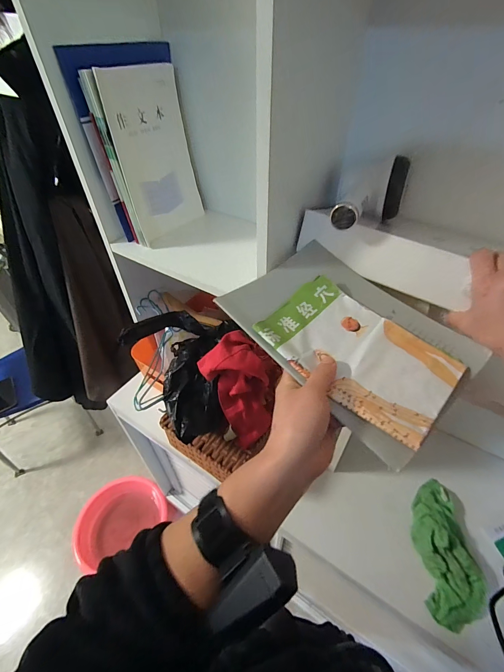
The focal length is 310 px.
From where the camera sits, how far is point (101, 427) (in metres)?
1.557

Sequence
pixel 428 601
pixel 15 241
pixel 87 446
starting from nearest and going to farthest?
pixel 428 601
pixel 15 241
pixel 87 446

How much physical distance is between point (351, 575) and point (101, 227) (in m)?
0.794

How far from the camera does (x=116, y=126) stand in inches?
19.33

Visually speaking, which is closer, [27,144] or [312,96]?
[312,96]

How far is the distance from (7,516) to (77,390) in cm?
86.6

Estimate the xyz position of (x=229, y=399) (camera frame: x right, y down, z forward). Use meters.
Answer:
(-0.039, 0.112, 0.541)

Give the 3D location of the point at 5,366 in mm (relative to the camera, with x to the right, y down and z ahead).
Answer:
(-1117, 139, 1383)

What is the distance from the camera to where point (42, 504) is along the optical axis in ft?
4.444

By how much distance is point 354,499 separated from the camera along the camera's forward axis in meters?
0.618

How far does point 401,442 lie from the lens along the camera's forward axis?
0.264 metres

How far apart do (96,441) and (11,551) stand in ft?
1.634

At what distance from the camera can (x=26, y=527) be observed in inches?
50.86

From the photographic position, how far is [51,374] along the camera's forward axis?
0.859 metres

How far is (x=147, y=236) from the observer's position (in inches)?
22.93

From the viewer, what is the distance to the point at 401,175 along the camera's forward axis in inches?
15.95

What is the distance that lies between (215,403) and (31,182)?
0.596 metres

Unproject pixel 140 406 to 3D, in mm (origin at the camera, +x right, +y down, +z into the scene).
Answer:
(-211, 133, 580)

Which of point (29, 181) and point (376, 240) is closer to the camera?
point (376, 240)

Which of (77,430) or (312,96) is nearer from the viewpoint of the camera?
(312,96)

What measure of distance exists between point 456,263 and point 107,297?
0.777 m

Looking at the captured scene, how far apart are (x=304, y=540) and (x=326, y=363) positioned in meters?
0.466

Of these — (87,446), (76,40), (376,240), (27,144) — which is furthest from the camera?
(87,446)
